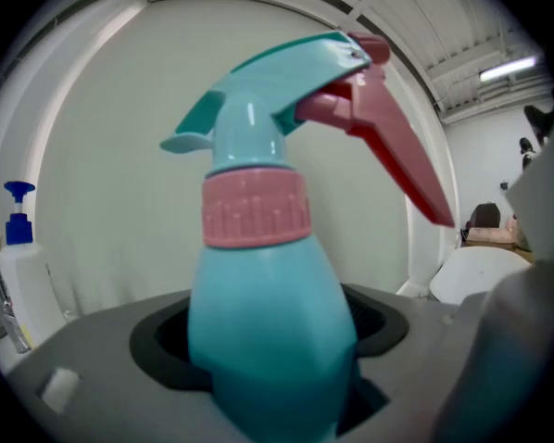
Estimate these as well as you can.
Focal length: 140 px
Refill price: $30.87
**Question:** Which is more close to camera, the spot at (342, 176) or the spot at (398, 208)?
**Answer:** spot at (342, 176)

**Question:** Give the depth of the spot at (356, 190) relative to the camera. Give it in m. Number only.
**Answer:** 0.427

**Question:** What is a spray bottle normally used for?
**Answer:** Spraying liquids

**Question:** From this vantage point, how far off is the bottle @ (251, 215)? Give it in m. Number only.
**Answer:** 0.053

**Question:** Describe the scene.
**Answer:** A teal spray bottle with a pink collar and trigger stands in the center, between dark gripper parts. A white pump bottle with a blue top is on the left. Behind them are a pale wall or panel and, on the right, a room with a ceiling light and a white rounded surface.

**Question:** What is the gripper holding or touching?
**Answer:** The gripper appears to be around a teal spray bottle.

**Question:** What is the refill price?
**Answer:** $30.87

